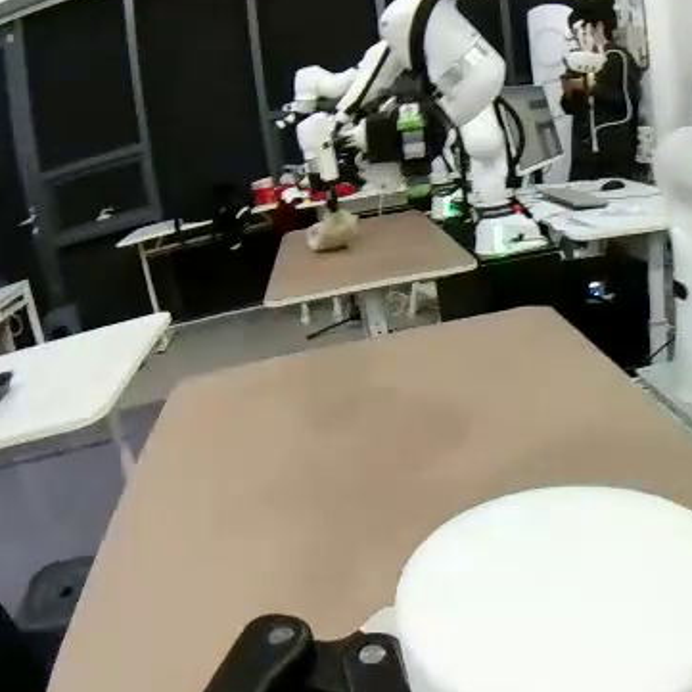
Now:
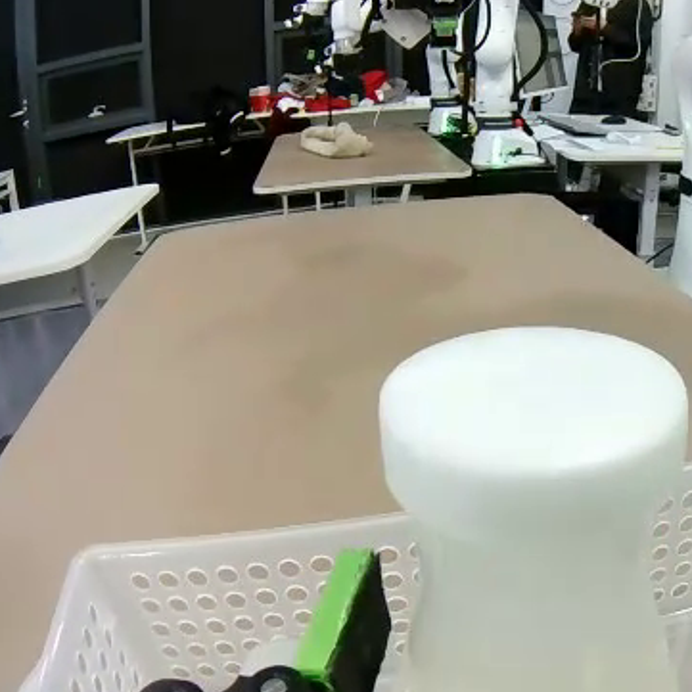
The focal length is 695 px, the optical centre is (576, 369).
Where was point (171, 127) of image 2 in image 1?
[179, 226]
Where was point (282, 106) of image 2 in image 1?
[287, 197]
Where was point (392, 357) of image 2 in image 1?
[406, 534]
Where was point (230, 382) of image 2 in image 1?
[260, 571]
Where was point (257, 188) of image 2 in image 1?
[268, 302]
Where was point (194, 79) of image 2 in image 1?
[197, 175]
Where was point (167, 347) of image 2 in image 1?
[197, 529]
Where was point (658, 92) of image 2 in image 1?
[656, 143]
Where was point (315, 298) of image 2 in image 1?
[330, 463]
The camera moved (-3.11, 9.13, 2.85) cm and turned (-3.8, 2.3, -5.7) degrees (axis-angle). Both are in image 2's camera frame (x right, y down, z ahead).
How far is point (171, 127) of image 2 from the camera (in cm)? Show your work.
Same point in image 1: (179, 226)
Lens distortion: too large to triangulate
Depth: about 342.6 cm
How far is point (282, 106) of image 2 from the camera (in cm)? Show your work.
Same point in image 1: (287, 197)
Lens distortion: too large to triangulate
Depth: about 342.0 cm
